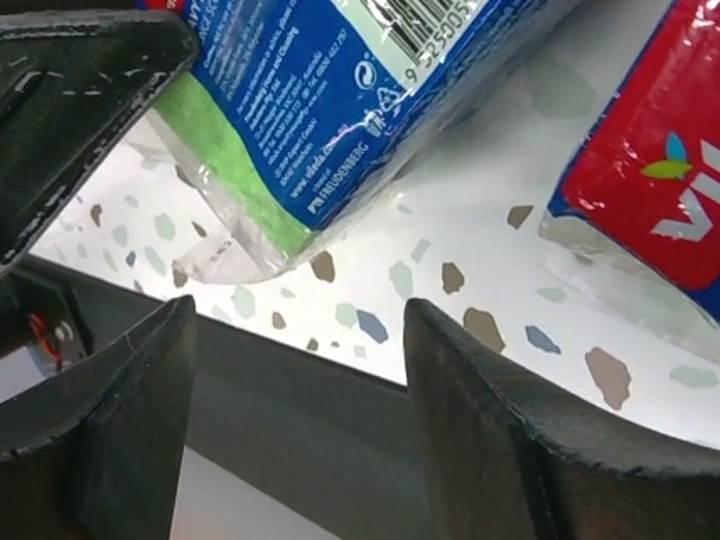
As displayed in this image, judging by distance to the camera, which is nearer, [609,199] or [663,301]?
[609,199]

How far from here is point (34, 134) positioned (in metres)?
0.144

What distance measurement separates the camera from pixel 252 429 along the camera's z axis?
13.96 inches

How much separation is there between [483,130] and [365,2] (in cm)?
8.0

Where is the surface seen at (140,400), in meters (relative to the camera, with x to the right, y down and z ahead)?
(-0.033, 0.020, 0.098)

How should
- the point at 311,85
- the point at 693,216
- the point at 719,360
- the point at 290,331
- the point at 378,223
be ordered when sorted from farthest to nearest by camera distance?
the point at 290,331 → the point at 378,223 → the point at 719,360 → the point at 311,85 → the point at 693,216

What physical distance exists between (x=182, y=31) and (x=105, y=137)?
0.031 metres

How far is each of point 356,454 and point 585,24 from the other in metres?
0.208

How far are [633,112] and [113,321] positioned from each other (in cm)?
38.0

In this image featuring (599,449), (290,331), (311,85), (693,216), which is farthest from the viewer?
(290,331)

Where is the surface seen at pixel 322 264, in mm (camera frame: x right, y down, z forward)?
(-15, -2, 259)

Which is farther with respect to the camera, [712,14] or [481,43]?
[481,43]

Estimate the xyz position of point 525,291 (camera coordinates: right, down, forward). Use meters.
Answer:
(0.049, 0.006, 0.204)

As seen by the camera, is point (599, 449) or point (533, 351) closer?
point (599, 449)

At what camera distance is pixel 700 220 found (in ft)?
0.313

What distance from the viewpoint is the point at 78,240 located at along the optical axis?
15.78 inches

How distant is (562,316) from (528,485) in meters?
0.136

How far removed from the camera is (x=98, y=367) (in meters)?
0.099

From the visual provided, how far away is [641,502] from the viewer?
50mm

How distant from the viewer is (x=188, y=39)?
0.488ft

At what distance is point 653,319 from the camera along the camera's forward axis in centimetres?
18.3

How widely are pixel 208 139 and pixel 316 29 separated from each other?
0.168ft

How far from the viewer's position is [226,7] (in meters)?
0.138
